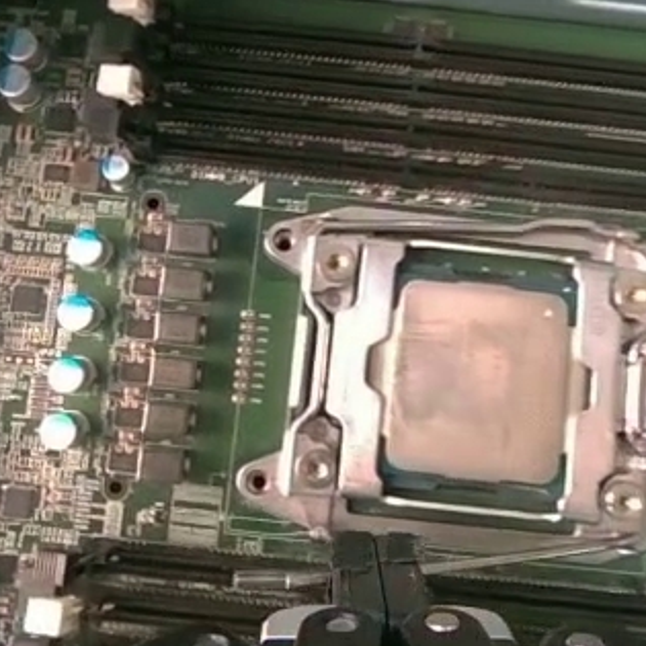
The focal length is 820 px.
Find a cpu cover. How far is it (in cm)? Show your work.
Pixel: (618, 370)
Edges: (459, 527), (478, 220)
Span in the image = sqrt((478 - 459)^2 + (527 - 220)^2) = 308 px
Physical span ≈ 7.0 cm
Distance = focal length * physical span / span in the image = 820 * 7.0 / 308 = 18.6 cm
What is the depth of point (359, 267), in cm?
18.7
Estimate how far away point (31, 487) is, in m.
0.184
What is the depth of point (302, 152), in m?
0.194
